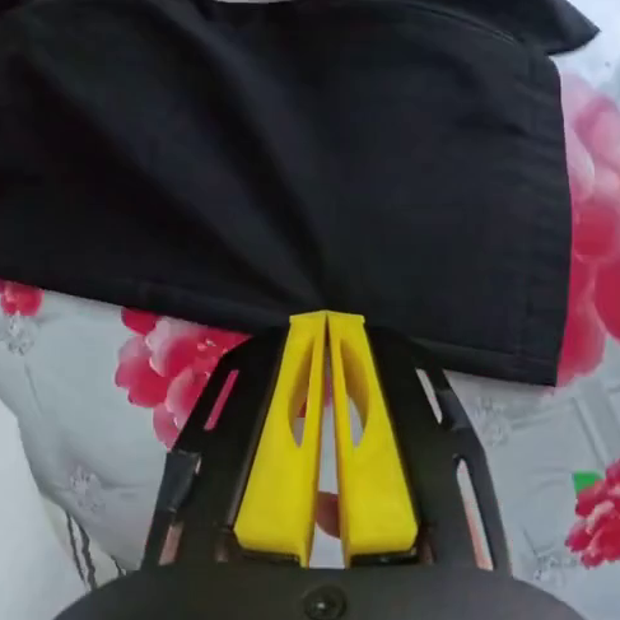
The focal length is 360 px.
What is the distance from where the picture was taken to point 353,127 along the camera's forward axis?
178 millimetres

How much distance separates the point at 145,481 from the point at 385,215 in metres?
0.199

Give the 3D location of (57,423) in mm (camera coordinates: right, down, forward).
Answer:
(-163, 71, 189)

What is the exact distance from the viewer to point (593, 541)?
0.146m

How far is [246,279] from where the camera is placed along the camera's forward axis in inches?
7.12

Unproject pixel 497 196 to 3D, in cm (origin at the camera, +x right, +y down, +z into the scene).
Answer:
(9.7, -6.0, 16.7)

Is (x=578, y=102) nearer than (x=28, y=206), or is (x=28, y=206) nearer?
(x=578, y=102)

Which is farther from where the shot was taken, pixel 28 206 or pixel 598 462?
pixel 28 206

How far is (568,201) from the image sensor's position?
0.162m

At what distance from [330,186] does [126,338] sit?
141 mm

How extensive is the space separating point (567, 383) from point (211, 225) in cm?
20.4

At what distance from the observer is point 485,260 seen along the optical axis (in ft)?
0.543

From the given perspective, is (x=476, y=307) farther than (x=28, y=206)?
No

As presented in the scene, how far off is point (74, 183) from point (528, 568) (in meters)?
0.366

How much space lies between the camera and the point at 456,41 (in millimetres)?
168

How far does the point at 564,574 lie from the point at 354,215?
0.248m

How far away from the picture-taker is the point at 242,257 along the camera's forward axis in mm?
179

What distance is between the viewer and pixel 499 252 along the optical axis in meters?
0.165

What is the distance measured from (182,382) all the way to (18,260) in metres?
0.153

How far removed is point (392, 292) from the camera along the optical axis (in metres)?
0.170

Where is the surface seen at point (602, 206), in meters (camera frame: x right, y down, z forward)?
(0.167, -0.061, 0.159)
